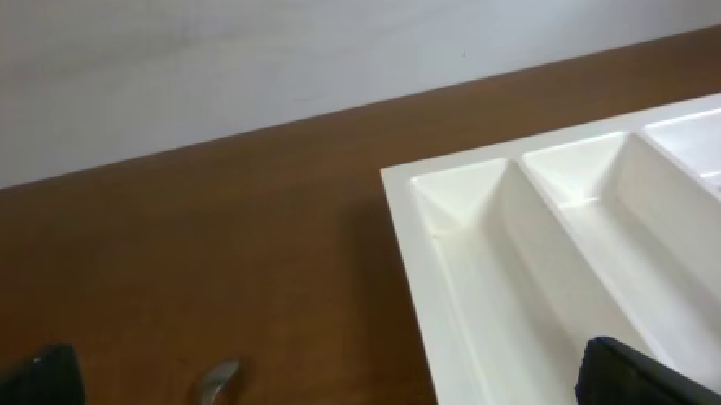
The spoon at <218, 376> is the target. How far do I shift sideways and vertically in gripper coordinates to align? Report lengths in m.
It's 0.069 m left and 0.172 m down in the gripper's frame.
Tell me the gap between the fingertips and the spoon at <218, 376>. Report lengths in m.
Close to 0.247 m.
